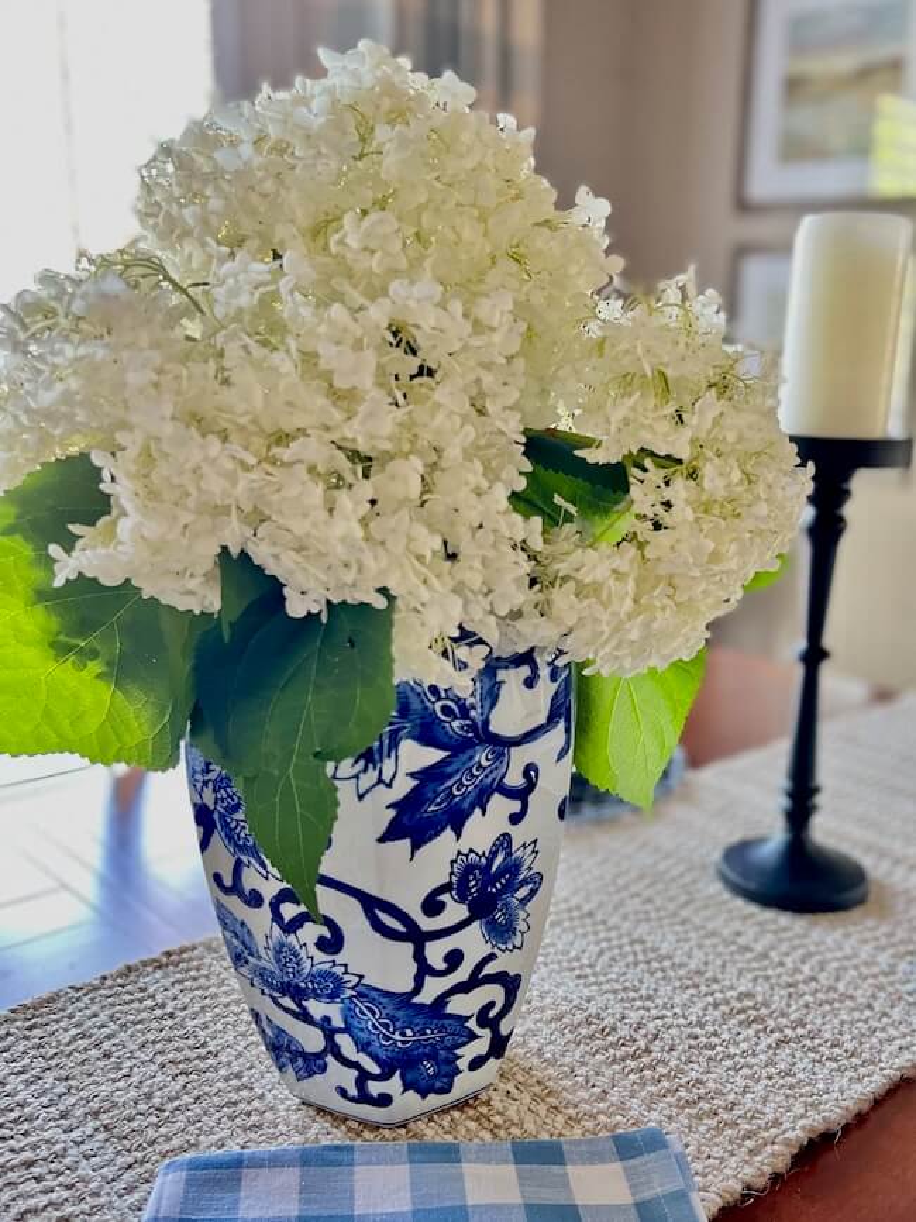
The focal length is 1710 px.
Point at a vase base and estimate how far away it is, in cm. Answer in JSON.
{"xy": [400, 1119], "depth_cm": 80.8}
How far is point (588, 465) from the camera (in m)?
0.755
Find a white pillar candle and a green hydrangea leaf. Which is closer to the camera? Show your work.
White pillar candle: pixel (844, 323), depth ≈ 99.0 cm
Green hydrangea leaf: pixel (295, 719), depth ≈ 71.5 cm
Comparison: 71.5 < 99.0
Answer: green hydrangea leaf
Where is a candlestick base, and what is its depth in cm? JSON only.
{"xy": [794, 874], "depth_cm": 103.3}
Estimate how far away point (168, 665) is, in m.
0.745
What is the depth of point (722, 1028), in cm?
88.7
